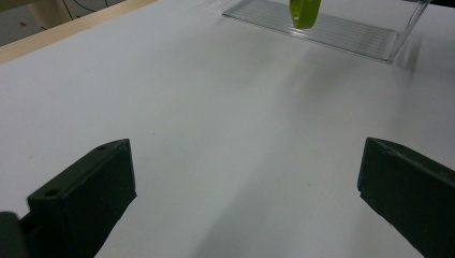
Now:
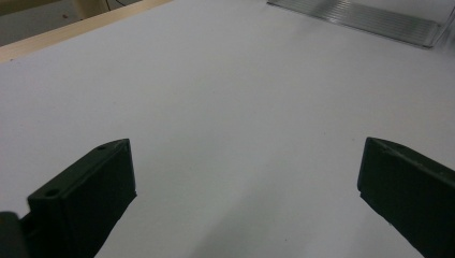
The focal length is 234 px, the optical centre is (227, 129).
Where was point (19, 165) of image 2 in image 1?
out of view
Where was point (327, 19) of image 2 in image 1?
[287, 32]
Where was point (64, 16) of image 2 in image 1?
[22, 24]
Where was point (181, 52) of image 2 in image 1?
[121, 81]
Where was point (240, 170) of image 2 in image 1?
[175, 239]
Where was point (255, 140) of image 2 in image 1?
[196, 194]
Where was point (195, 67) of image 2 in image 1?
[135, 100]
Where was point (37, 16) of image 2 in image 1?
out of view
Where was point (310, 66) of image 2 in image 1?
[265, 90]
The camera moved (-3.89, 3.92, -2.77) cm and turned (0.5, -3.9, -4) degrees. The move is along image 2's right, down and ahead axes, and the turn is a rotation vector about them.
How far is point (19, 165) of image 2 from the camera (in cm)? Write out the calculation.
In image 1: out of view, so can't triangulate
Depth ≈ 17.8 cm
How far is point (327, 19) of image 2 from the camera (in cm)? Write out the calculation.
In image 1: (287, 32)
Lens distortion: small
With the camera's turn undone = (287, 32) rotated by (-0.5, 3.9, 4) degrees = (311, 37)
Shift in y = 37 - 19 = 18 px
Pixels from centre = 37 - 129 = -92 px
Depth = (focal length · move down - pixels from centre · move ahead) / shift = (234 · 3.92 - (-92) · (-2.77)) / 18 = (917.28 - 254.84) / 18 = 662.44 / 18 = 36.8 cm
